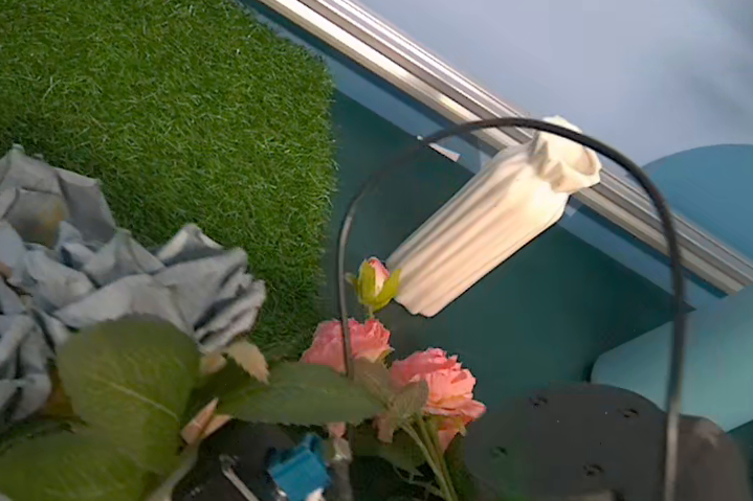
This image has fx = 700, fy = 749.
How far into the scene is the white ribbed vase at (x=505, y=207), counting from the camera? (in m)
0.458 meters
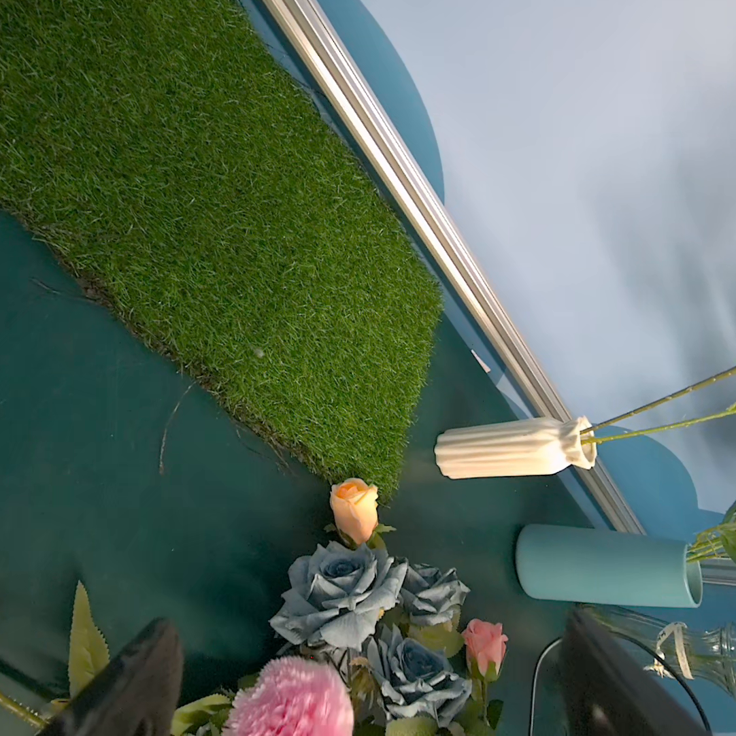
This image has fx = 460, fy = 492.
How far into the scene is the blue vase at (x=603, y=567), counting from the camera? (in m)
0.570 meters
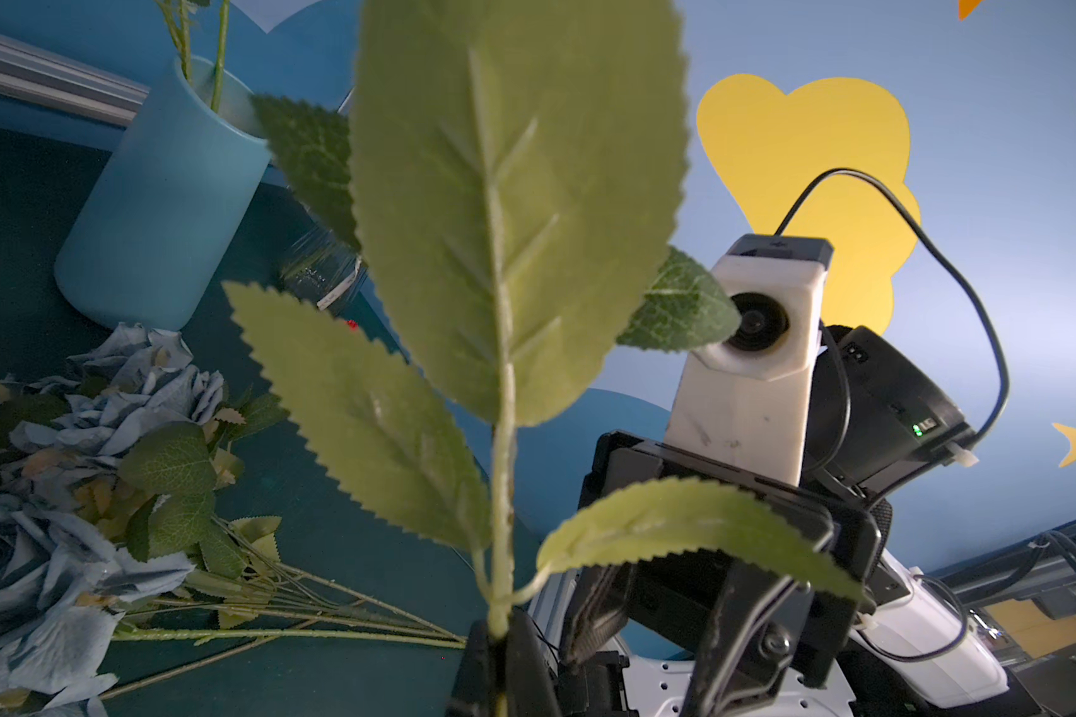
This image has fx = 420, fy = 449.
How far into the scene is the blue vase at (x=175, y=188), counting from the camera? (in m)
0.294 meters
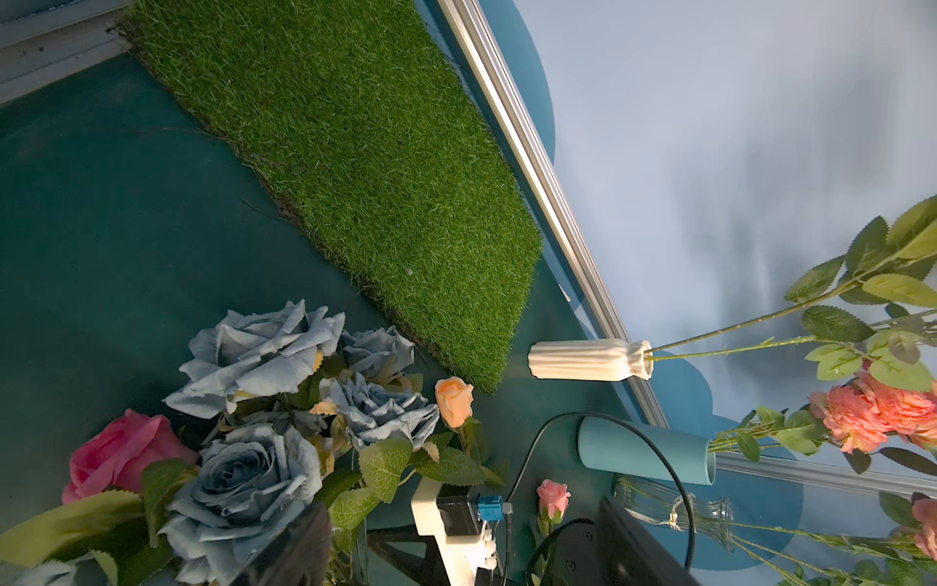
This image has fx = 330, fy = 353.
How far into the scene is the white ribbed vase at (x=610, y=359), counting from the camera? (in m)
0.453 meters
